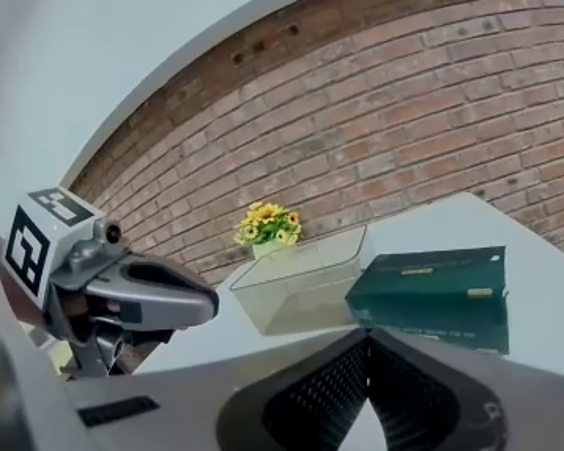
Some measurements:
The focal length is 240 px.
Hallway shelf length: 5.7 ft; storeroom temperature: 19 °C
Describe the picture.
A gripper's view of a white table with a clear plastic bin, a dark green box and yellow flowers, with another gripper at the left and a brick wall behind.

Find the difference in distance from the camera, the container located at [300, 279] versus the spot located at [430, 279]. (in centimetres) A rough figure will do. Say it as you would aloud.
fourteen centimetres

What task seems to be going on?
Two grippers seem to be getting ready to handle the clear bin and the box on the table.

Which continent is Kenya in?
Africa

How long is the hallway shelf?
5.7 ft

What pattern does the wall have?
Brick

Is the spot at [410, 149] more remote from the camera than the spot at [303, 382]? True or false?
true

